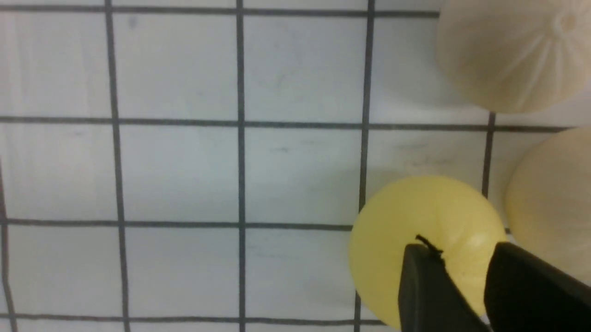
Depth estimate for the spot at (x=536, y=175), please. I need it in cm. A rough figure will do. Tell me briefly.
Answer:
Estimated at 14 centimetres.
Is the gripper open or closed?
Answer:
Open
Which is closer: the yellow bun located at (x=415, y=217), the spot at (x=493, y=285)? Answer in a sentence.
Answer:
The spot at (x=493, y=285) is closer to the camera.
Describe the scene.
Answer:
A pale surface marked with a grid of dark lines fills the view. Rounded, bun-like items in yellow and cream sit towards the right side. Black gripper fingers reach in from the bottom edge near the yellow one.
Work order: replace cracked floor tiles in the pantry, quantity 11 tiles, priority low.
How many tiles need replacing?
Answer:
11 tiles
Looking at this photo, what's the depth of the spot at (x=8, y=241)? I need it in cm. A rough figure will do. Answer in a sentence.
Answer:
I'd estimate 17 centimetres.
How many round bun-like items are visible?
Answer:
There are three round bun-like items in view.
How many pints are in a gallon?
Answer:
8 pints
Estimate depth: the cream buns located at (x=508, y=56). I need it in cm. A rough figure will do. Answer in a sentence.
Answer:
It's roughly 12 centimetres from the lens.
